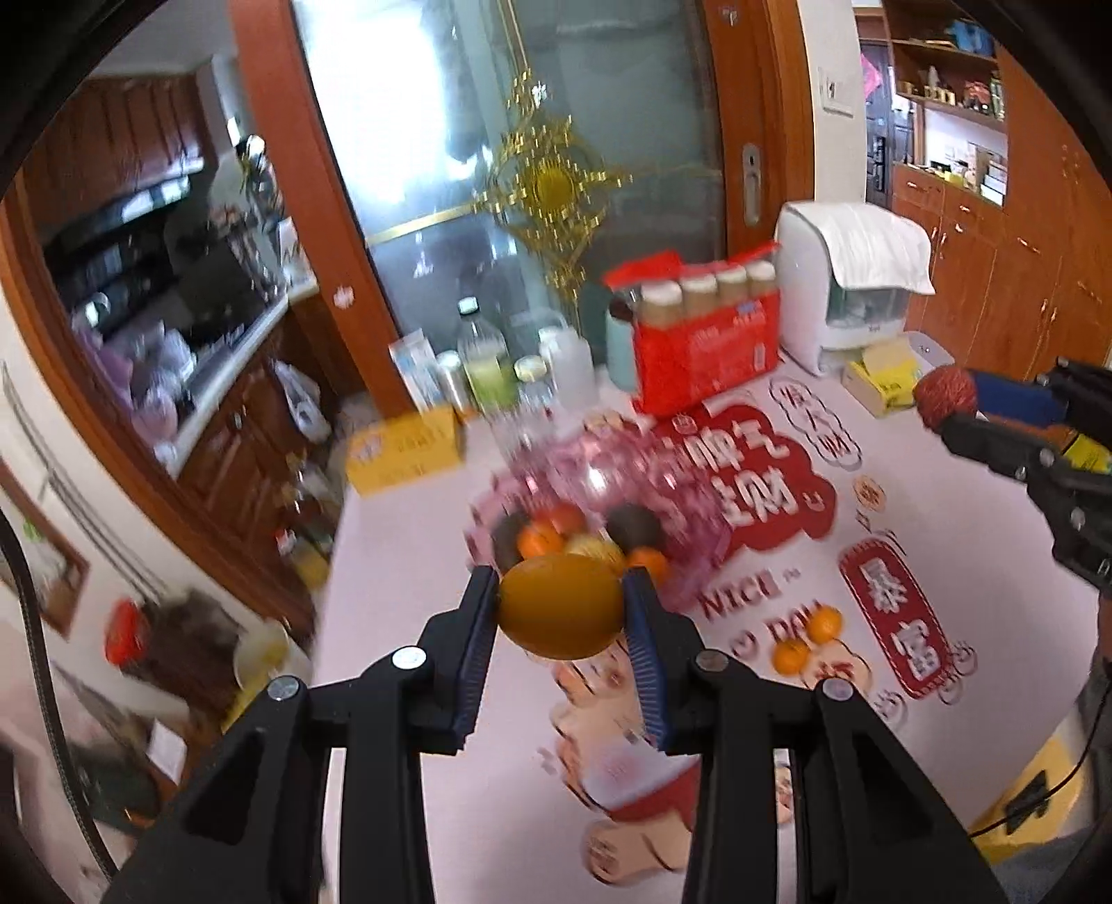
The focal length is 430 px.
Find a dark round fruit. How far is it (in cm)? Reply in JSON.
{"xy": [634, 526], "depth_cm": 44.3}
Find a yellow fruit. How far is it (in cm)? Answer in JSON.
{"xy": [561, 607], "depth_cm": 10.5}
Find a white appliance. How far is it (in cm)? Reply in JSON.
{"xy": [851, 265], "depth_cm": 45.2}
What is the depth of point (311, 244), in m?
0.499
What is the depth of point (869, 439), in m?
0.520
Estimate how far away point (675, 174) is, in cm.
55.1
